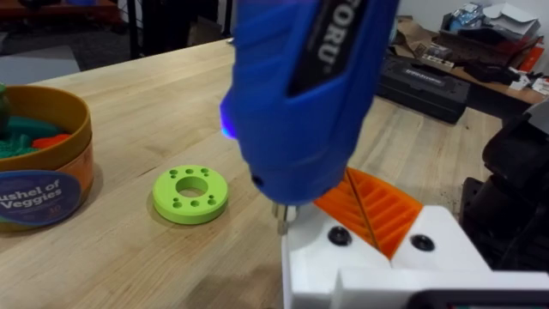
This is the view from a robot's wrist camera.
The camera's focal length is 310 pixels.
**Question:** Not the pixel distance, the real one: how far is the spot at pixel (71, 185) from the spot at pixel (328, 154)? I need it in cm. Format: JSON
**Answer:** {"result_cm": 30.3}

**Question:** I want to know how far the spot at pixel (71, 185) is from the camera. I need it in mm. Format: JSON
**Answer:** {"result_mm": 302}

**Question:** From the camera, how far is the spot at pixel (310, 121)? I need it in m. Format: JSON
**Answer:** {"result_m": 0.076}

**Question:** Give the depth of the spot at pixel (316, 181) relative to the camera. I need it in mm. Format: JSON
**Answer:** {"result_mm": 92}

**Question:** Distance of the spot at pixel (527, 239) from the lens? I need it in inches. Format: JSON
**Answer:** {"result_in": 14.3}

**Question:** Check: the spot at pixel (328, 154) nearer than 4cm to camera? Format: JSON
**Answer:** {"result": false}

